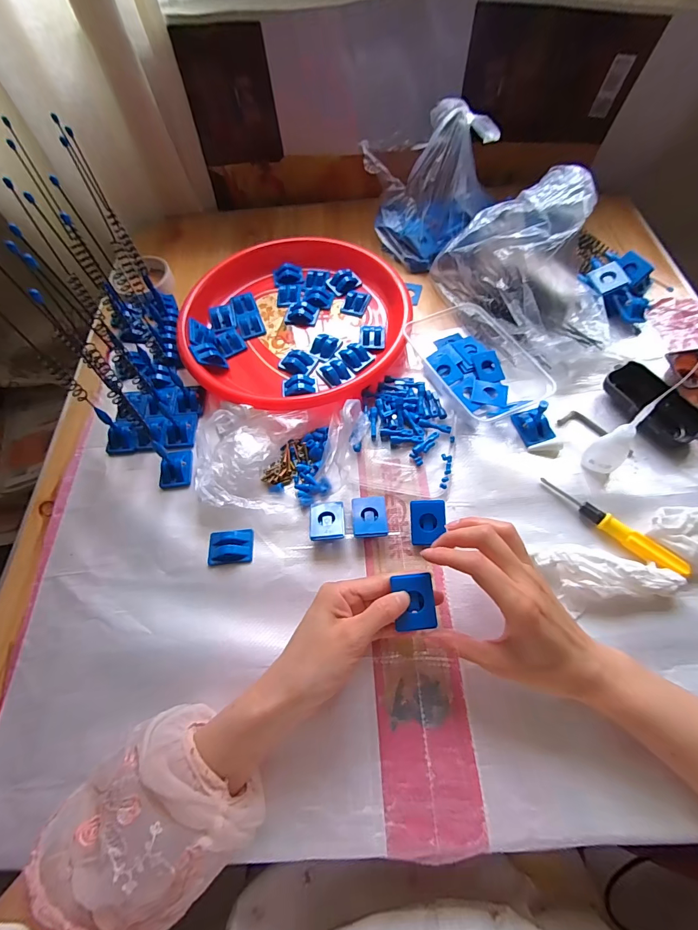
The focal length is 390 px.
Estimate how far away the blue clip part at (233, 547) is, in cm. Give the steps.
Edges: (208, 547), (253, 547)
Physical size across the line of sight ~ 4.4 cm
Size in pixels = 253 - 208 = 45 px
Distance = focal length * physical size / size in pixels = 390 * 4.4 / 45 = 38.1 cm
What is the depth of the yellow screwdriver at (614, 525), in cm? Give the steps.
Edges: (540, 484), (691, 576)
Physical size across the line of sight ~ 17.1 cm
Size in pixels = sqrt((691 - 540)**2 + (576 - 484)**2) = 177 px
Distance = focal length * physical size / size in pixels = 390 * 17.1 / 177 = 37.7 cm
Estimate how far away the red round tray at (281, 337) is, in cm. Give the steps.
Edges: (178, 319), (412, 319)
Physical size across the line of sight ~ 30.8 cm
Size in pixels = 412 - 178 = 234 px
Distance = focal length * physical size / size in pixels = 390 * 30.8 / 234 = 51.3 cm
